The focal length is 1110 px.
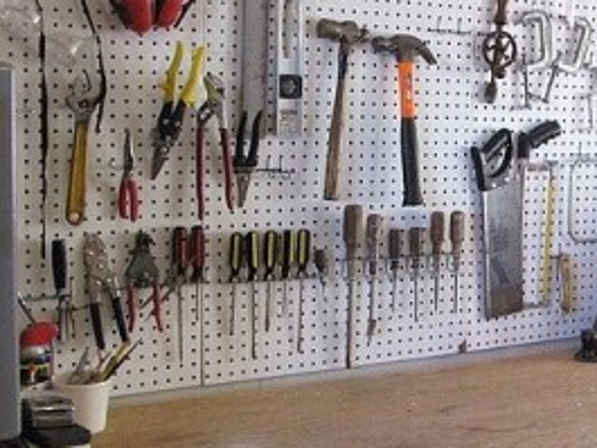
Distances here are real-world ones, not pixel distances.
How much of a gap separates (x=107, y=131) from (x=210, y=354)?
1.33ft

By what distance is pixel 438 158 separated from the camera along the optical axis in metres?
2.06

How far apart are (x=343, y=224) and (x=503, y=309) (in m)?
0.42

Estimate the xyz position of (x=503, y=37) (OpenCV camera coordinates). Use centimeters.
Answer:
(39, -35, 208)

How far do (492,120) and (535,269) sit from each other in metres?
0.32

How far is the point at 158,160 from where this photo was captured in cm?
177

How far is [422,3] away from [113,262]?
736mm

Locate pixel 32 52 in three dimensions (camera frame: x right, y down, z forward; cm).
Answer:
(-39, -25, 168)

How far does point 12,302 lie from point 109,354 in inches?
17.8

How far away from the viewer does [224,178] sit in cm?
184

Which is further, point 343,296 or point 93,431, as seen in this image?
point 343,296

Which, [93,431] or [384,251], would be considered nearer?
[93,431]

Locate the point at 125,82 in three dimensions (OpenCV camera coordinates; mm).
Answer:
(-267, -219, 1748)

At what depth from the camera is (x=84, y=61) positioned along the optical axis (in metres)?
1.72

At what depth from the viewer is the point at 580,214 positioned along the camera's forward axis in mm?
2262

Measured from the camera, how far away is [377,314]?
79.6 inches

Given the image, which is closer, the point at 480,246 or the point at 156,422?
the point at 156,422

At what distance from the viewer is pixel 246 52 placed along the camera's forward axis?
1838 mm

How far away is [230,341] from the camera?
187 cm

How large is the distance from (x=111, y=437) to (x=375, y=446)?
0.38 meters

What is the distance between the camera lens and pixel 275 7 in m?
1.84
